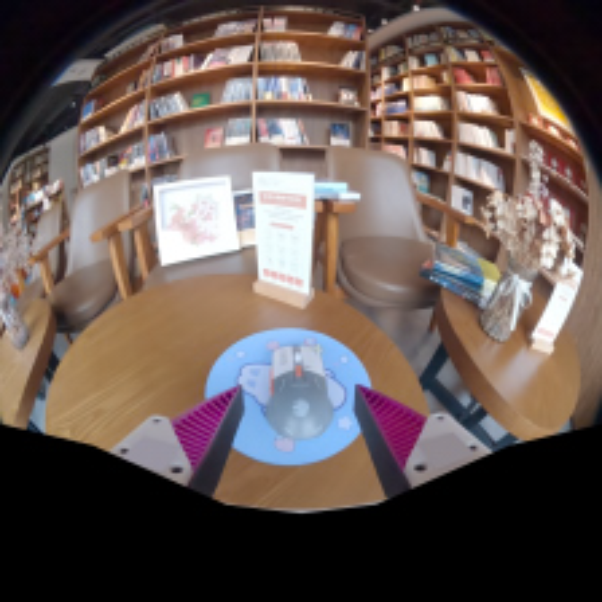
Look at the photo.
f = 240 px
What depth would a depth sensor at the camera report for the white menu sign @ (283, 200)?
It's 32.0cm away.

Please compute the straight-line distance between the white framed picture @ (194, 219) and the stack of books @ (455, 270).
Roughly 79.6cm.

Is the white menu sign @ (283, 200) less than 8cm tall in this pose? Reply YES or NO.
NO

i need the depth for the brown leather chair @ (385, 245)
Roughly 88.5cm.

